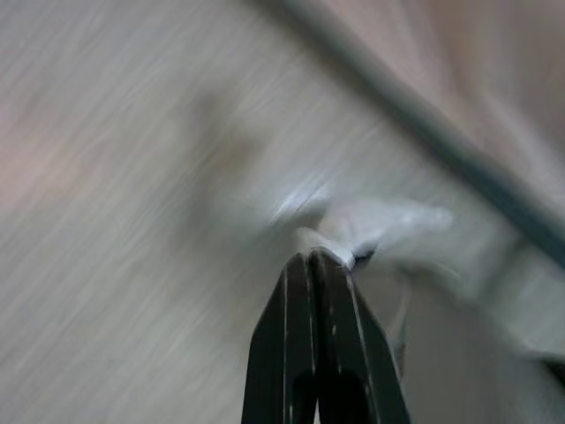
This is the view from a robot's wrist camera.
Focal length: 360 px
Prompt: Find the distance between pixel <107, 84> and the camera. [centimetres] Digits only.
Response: 60.3

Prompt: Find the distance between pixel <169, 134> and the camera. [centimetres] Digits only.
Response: 60.8

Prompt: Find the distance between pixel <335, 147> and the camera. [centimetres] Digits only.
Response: 62.5

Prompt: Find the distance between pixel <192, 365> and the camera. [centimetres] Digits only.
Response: 62.1

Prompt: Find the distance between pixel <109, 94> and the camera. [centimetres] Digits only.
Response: 60.2

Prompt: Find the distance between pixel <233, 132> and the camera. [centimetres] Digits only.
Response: 61.0

